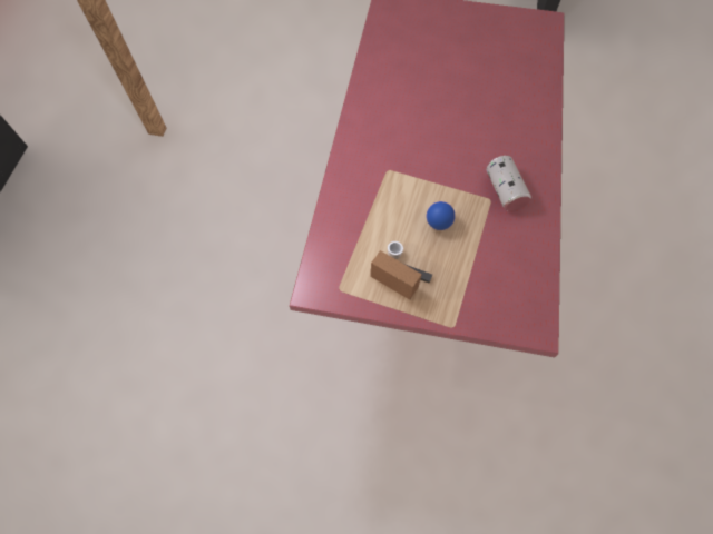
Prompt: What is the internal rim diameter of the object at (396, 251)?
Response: 2.8 centimeters

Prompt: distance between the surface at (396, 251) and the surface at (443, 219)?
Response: 13.1 centimeters

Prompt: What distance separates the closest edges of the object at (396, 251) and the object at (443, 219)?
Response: 8.4 centimeters

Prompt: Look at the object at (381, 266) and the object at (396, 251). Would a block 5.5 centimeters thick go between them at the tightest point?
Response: no

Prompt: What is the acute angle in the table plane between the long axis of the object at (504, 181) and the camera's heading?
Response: 15°

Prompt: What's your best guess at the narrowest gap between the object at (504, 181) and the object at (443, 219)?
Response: 12.1 centimeters

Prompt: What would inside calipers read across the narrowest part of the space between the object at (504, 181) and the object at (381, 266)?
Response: 28.7 centimeters

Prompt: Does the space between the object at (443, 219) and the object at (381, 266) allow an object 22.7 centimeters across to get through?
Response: no

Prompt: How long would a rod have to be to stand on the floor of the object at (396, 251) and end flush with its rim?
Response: 2.6 centimeters

